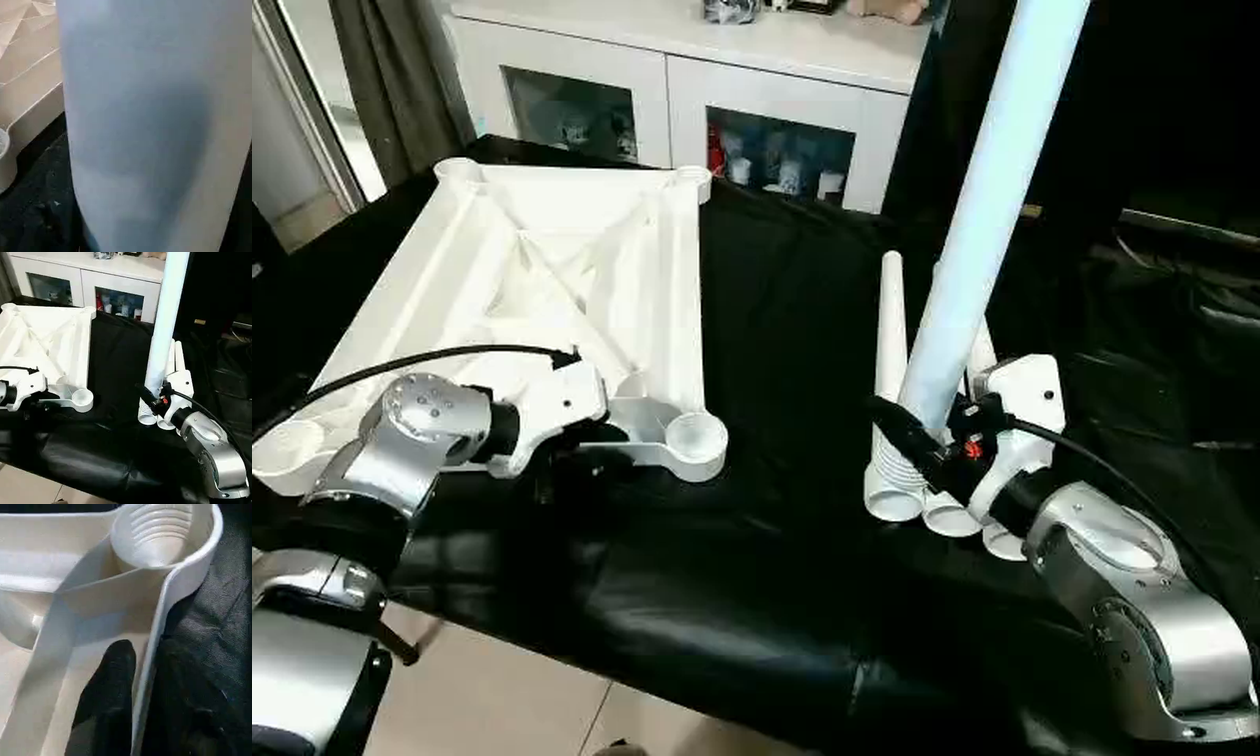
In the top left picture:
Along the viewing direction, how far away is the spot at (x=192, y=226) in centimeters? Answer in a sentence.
Looking through the camera, the spot at (x=192, y=226) is about 6.4 centimeters away.
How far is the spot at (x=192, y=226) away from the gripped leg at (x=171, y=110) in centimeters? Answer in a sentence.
Measured point to point, the spot at (x=192, y=226) and the gripped leg at (x=171, y=110) are 2.9 centimeters apart.
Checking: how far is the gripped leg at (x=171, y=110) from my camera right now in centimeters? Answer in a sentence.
In camera coordinates, the gripped leg at (x=171, y=110) has a depth of 4.9 centimeters.
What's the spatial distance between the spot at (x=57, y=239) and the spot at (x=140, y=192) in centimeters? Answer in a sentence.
As the crow flies, the spot at (x=57, y=239) to the spot at (x=140, y=192) is 2.2 centimeters.
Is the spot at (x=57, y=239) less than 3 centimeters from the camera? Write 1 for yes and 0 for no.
0
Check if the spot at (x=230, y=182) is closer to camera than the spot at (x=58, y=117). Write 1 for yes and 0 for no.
1
